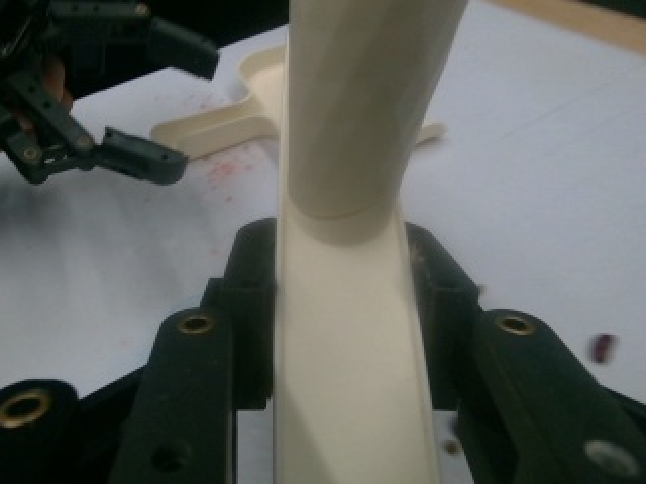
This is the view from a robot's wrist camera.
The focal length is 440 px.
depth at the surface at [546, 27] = 40.6 centimetres
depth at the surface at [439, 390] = 8.3 centimetres
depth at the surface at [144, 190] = 30.0 centimetres
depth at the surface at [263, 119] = 31.7 centimetres
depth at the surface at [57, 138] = 19.2 centimetres
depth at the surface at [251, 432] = 18.6 centimetres
